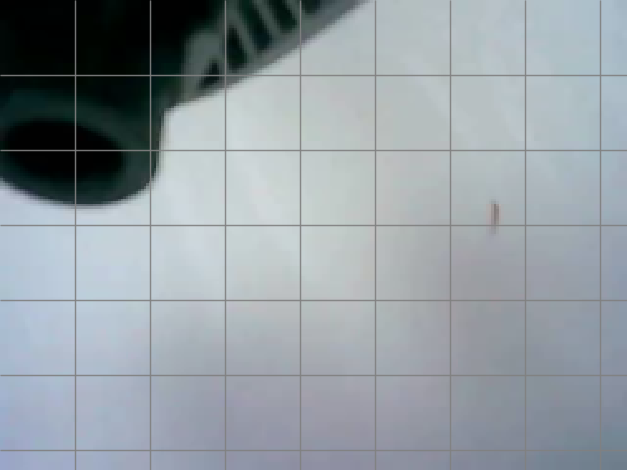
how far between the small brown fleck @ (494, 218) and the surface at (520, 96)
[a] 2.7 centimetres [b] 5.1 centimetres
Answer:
b
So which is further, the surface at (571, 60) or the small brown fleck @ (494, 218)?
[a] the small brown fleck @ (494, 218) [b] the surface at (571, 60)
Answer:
a
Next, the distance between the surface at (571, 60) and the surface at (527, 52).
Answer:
1.6 centimetres
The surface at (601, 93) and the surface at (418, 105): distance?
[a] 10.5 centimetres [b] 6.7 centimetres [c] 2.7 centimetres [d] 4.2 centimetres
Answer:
b
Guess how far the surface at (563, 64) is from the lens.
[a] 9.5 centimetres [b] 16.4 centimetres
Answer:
b
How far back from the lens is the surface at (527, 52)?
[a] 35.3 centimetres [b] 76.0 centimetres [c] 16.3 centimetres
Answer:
c
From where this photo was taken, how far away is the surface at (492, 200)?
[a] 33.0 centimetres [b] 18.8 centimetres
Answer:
b
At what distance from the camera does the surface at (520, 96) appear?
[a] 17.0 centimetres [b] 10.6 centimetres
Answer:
a
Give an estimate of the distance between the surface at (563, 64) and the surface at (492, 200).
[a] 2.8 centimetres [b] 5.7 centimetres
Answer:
b
